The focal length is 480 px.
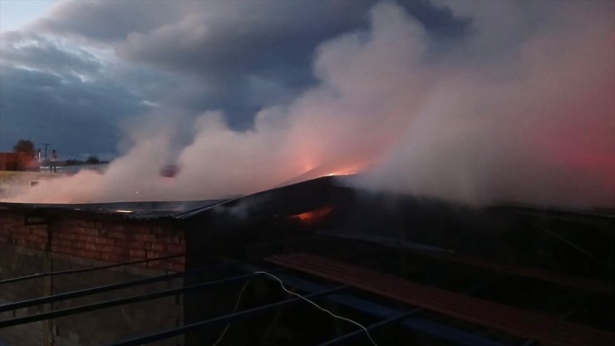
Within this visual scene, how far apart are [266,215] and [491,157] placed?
106 inches

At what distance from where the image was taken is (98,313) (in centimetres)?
480

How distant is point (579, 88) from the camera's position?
553cm

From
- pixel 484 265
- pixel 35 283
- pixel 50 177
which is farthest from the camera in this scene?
pixel 50 177

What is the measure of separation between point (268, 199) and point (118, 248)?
4.95 feet

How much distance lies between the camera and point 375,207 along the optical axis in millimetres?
5750

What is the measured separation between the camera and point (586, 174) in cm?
518

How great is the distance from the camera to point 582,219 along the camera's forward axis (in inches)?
172

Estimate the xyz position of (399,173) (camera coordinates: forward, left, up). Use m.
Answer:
(5.33, -1.01, 0.00)

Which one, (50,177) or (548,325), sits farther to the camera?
(50,177)

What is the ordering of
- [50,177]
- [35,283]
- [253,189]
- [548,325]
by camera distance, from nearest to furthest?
1. [548,325]
2. [35,283]
3. [253,189]
4. [50,177]

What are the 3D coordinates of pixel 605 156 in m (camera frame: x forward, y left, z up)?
(5.37, -3.30, 0.18)

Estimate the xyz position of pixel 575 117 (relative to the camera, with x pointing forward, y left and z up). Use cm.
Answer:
(555, -307, 63)

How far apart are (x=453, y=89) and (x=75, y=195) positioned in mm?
5977

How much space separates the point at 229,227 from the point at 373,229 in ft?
6.62

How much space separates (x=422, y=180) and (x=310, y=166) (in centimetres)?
272

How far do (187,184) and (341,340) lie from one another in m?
5.51

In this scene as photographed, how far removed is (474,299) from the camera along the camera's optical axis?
3.36 meters

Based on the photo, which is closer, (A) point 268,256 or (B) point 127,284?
(B) point 127,284

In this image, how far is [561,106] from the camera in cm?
559

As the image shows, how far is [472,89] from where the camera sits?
6.20m

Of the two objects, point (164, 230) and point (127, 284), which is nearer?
point (127, 284)

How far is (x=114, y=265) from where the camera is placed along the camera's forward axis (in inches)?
145
